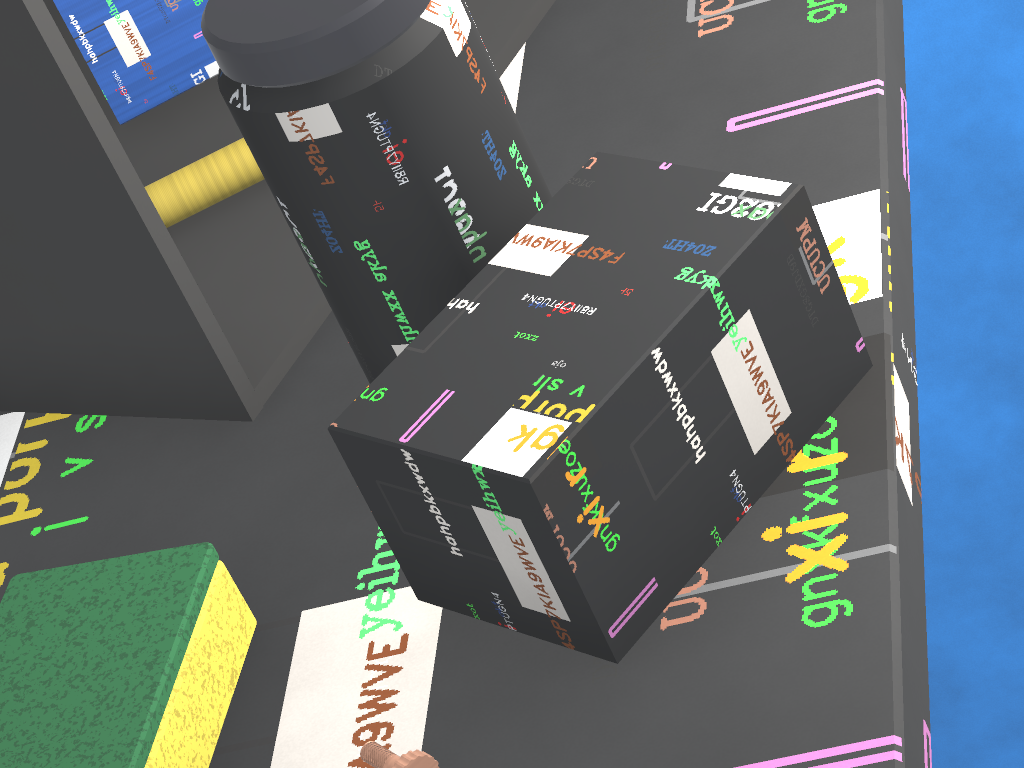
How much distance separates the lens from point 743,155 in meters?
0.950

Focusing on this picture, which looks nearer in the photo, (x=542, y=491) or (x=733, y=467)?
(x=542, y=491)

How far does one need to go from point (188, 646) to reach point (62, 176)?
0.163 metres

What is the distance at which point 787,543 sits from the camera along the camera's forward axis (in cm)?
79.6

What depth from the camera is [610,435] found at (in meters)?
0.764

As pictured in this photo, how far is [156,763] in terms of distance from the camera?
78.3cm

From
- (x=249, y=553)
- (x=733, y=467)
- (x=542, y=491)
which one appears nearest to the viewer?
(x=542, y=491)

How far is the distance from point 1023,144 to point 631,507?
76.5cm

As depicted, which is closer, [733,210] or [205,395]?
[733,210]

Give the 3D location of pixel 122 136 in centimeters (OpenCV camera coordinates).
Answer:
(-14.5, -9.2, 110.1)

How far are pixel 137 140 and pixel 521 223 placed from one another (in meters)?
0.283

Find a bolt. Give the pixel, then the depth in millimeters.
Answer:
(392, 760), 771 millimeters

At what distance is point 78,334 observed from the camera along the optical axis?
0.945 m

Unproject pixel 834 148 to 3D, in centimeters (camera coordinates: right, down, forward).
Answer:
(10.1, -7.4, 93.4)

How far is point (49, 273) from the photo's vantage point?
929mm

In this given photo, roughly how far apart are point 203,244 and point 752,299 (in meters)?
0.281

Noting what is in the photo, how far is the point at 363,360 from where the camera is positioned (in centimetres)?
88.1

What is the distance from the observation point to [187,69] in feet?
3.625
